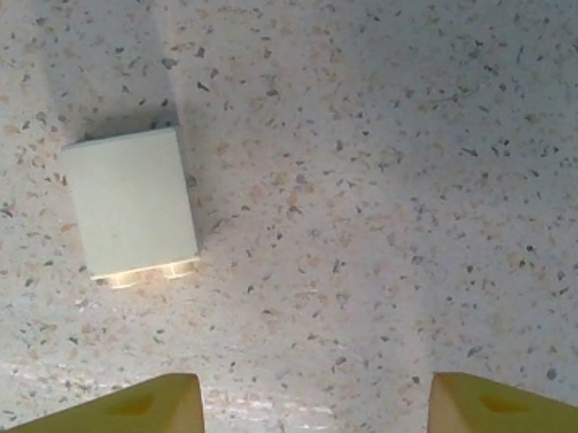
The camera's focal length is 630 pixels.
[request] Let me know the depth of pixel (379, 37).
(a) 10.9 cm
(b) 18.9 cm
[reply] b
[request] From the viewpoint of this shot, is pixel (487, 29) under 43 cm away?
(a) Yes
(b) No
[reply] a
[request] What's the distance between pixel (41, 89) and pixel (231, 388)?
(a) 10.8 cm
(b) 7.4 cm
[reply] a
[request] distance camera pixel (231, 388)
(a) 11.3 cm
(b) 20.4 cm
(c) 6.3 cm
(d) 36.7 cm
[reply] b
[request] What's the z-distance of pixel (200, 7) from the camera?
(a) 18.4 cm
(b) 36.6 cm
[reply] a
